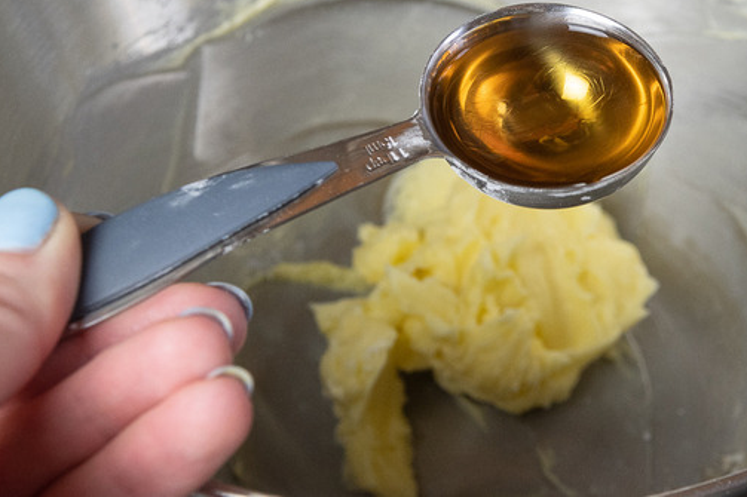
What's the camera's distance to the measuring spoon at (x=471, y=114), in centimeters? Tell me briefly.
Measured from the camera, the measuring spoon at (x=471, y=114) is 29.4 cm away.

What's the camera's distance to the gray spoon handle at (x=227, y=215), in centimeters? Tell me briefly.
Measured from the camera, the gray spoon handle at (x=227, y=215) is 25.0 cm away.

What's the camera's distance to point (x=174, y=249), in centimeters? Tell me briefly.
Measured from the camera, point (x=174, y=249) is 24.3 cm away.

